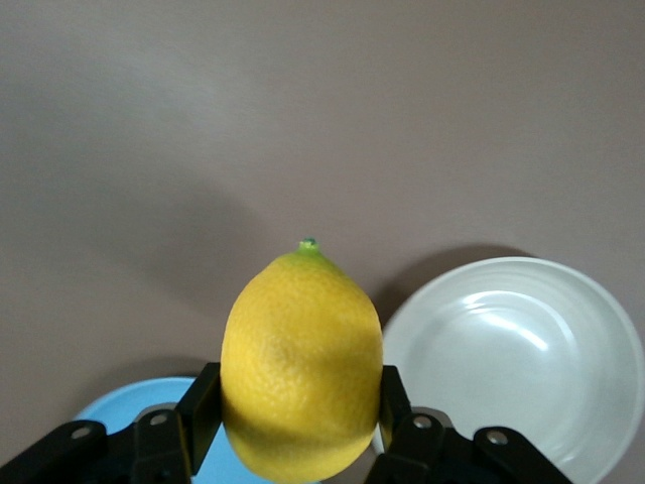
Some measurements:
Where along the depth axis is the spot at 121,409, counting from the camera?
11.4 inches from the camera.
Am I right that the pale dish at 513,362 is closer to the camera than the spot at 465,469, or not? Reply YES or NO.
NO.
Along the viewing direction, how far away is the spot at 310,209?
Approximately 11.1 inches.
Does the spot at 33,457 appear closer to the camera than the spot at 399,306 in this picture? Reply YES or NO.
YES.
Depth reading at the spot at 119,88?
I'd say 10.6 inches.
